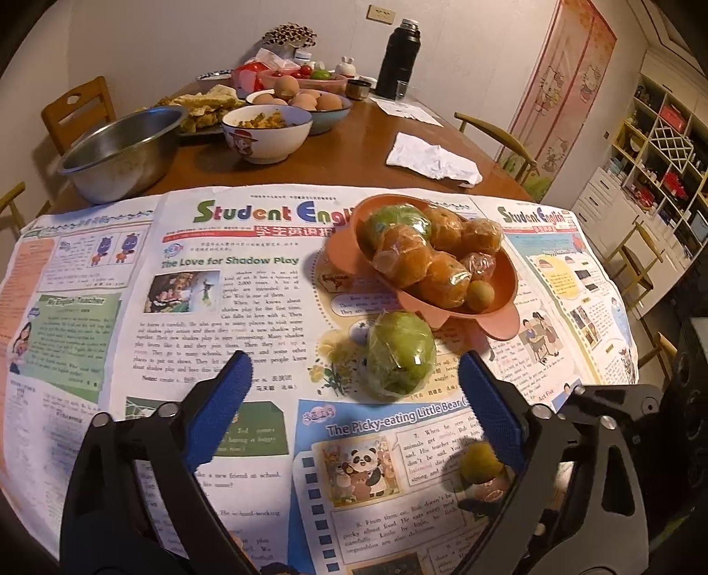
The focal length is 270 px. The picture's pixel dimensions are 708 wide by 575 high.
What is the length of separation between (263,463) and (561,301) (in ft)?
1.086

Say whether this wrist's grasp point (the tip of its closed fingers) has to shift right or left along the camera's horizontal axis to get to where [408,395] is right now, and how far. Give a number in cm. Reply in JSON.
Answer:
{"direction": "right", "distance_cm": 3.4}

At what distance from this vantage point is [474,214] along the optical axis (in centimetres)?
32.4

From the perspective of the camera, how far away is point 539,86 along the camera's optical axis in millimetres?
1073

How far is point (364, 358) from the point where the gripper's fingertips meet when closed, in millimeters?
43

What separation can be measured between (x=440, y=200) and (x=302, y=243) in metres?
0.195

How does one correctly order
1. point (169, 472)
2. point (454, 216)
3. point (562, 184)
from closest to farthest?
1. point (169, 472)
2. point (454, 216)
3. point (562, 184)

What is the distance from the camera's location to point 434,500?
11.5 centimetres

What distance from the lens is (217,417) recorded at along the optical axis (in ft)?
0.235

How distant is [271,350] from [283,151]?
23.9 centimetres

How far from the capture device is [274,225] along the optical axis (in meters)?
0.229

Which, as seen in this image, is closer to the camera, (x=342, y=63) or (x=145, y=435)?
(x=145, y=435)

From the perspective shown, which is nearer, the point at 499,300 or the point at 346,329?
the point at 346,329

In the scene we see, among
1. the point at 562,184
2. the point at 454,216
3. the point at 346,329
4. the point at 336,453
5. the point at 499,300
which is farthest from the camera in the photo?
the point at 562,184

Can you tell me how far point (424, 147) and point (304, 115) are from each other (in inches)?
9.44

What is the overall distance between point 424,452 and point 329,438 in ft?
0.187

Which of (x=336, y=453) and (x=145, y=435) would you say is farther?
(x=336, y=453)

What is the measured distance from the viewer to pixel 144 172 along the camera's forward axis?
0.701 ft

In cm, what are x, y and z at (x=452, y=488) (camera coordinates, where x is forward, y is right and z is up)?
(12.1, 5.9, -12.3)

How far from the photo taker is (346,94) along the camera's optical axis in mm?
622

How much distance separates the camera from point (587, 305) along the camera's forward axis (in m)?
0.263

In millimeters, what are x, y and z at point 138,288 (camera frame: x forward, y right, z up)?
(163, -166, -4)

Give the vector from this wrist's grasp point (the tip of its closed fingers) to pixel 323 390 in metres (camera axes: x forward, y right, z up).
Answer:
(0.021, -0.018, -0.029)

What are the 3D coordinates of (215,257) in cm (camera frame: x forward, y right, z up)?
(19.4, -10.9, 2.0)

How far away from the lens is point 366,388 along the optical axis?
0.519 feet

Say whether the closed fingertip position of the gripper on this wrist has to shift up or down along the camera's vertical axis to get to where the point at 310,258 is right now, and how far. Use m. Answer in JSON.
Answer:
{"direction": "up", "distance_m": 0.054}

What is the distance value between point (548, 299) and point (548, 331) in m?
0.047
